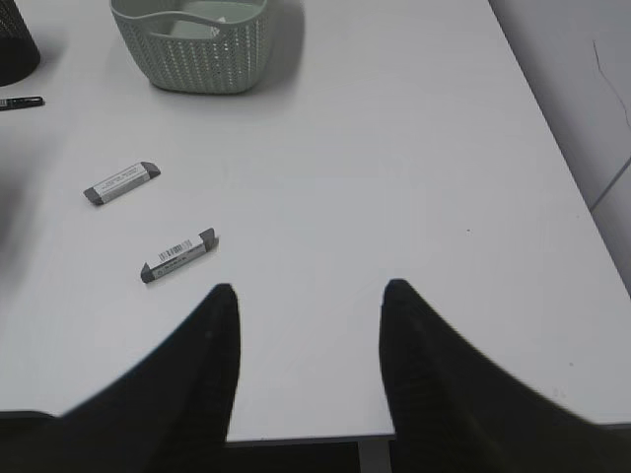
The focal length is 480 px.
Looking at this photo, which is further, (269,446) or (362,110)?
(362,110)

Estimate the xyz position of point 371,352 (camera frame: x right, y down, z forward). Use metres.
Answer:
(0.038, 0.096, 0.347)

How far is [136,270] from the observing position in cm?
38.1

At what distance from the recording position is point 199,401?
82mm

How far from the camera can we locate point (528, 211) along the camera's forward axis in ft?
1.403

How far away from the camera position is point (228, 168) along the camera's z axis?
447 millimetres

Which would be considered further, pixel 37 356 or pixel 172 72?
pixel 172 72

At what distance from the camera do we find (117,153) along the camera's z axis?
0.454 meters

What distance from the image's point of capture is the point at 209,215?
414 mm

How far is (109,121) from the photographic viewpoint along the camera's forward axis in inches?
18.87

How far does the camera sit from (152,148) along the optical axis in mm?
460

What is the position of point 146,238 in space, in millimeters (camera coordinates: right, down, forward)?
(-140, 17, 398)

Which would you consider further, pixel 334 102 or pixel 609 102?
pixel 334 102

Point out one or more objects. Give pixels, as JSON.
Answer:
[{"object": "black mesh pen holder", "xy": [13, 44]}]

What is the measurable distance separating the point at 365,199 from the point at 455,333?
1.111ft

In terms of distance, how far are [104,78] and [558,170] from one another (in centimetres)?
46.8

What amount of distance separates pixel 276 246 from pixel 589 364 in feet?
0.806

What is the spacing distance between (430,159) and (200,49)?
0.237m
